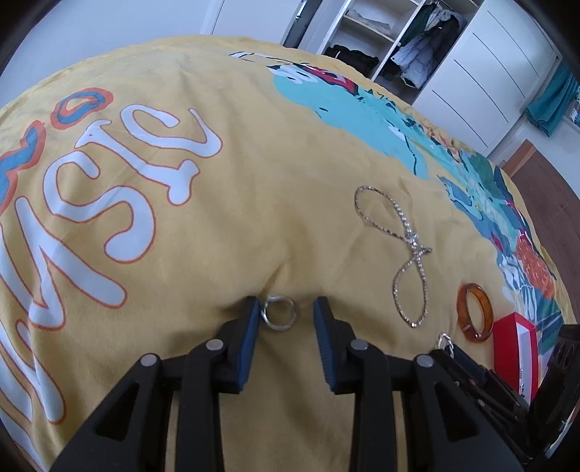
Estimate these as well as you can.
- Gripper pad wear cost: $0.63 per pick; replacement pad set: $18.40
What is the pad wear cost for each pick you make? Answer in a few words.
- $0.63 per pick
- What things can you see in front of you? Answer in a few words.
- Patterned bedding, a ring, a sparkly looped chain, a brown band, a red box, a wardrobe with clothes
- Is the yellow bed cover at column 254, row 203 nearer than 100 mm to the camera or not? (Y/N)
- N
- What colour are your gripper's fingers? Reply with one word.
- Black
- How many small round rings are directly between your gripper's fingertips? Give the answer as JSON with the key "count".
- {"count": 1}
